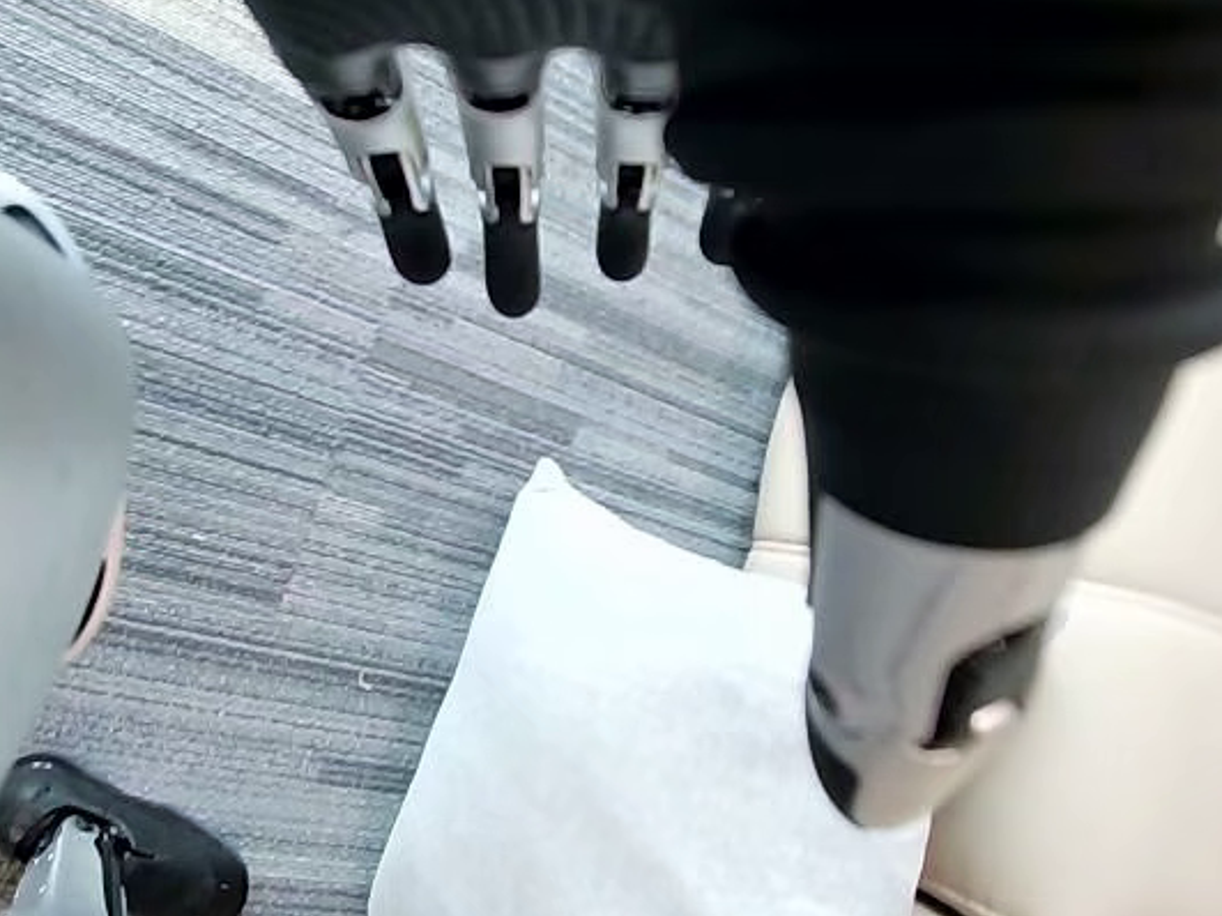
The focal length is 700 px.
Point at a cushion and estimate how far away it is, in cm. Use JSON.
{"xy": [613, 792], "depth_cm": 40.3}
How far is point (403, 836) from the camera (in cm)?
51.7
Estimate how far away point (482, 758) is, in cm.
48.1
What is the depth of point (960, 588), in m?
0.065
